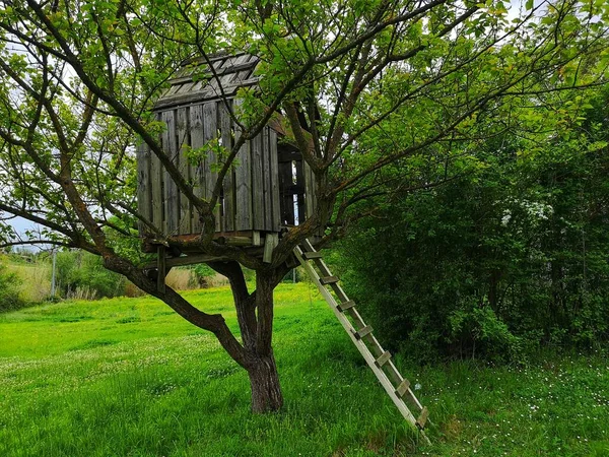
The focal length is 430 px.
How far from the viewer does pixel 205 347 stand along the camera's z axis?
11.8 m

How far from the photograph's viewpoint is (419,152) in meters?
5.79

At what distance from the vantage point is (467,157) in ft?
18.7

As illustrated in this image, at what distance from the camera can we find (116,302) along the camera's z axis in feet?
104

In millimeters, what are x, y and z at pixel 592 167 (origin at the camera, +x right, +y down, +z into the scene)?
(5063, -1080, 7633)

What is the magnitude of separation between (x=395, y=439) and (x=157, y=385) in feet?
14.9

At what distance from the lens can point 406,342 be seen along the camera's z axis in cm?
795

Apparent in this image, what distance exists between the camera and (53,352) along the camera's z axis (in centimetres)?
1481

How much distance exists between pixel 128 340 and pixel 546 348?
13933mm

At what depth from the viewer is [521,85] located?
4.41 m

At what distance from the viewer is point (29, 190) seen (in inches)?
198

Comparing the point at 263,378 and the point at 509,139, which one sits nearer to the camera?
the point at 263,378

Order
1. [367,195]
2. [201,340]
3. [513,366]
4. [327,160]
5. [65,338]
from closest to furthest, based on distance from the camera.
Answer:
1. [327,160]
2. [367,195]
3. [513,366]
4. [201,340]
5. [65,338]

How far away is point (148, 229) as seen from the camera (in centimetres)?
509

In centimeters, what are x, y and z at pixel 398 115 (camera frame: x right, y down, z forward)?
(101, -121, 466)

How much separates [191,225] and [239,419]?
8.20 ft

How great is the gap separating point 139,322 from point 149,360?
12204 millimetres

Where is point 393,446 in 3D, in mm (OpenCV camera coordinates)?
(957, 2347, 4676)

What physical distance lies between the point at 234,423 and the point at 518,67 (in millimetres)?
4942

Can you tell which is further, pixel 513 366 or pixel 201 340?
pixel 201 340

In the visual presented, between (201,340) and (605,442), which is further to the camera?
(201,340)

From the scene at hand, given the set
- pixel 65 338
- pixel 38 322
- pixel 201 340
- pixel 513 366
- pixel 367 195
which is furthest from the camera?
pixel 38 322

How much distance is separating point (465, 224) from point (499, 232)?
892mm
